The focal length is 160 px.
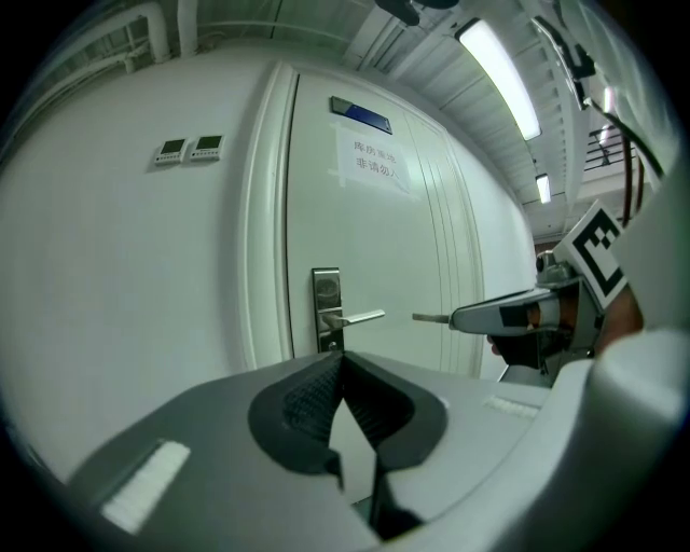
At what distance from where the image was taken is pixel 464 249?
694mm

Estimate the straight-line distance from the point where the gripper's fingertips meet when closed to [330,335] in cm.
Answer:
28.2

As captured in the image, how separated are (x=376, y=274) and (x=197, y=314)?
447 millimetres

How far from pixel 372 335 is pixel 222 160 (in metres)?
0.610

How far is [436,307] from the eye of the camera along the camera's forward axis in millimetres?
563

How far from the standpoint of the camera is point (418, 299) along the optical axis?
0.524 metres

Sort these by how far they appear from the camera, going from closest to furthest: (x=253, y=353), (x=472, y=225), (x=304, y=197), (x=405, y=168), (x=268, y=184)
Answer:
(x=253, y=353) < (x=268, y=184) < (x=304, y=197) < (x=405, y=168) < (x=472, y=225)

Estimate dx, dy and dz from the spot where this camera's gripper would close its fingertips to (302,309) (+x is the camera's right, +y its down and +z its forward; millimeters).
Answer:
(-105, 27, 250)

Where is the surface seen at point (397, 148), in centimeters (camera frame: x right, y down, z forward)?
(21.6, -52.3, 55.4)

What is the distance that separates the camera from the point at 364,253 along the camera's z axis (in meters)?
0.445

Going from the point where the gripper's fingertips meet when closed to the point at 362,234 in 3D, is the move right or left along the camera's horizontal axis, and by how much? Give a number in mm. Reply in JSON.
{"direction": "right", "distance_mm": 42}

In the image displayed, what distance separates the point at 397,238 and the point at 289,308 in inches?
15.02

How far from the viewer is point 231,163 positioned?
30.5 centimetres

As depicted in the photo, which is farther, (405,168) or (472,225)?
(472,225)

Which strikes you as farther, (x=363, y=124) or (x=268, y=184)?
(x=363, y=124)

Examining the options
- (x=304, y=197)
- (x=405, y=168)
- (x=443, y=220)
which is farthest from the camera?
(x=443, y=220)

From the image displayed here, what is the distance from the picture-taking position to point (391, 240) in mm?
492

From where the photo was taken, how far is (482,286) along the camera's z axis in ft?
2.364

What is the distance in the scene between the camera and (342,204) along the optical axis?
0.427 metres

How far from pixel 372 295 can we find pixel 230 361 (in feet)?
1.254

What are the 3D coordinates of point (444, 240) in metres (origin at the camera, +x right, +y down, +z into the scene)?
(0.425, -0.145, 0.623)

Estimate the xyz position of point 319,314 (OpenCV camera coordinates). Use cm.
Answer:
(-5.8, 9.1, 36.7)

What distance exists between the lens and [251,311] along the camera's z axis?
0.302m

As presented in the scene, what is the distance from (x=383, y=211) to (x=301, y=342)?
17.31 inches

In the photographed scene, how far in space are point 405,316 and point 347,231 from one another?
31.9 centimetres

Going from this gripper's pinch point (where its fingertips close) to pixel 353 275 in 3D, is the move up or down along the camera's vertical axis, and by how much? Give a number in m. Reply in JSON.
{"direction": "up", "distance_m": 0.052}

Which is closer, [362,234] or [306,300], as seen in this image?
[306,300]
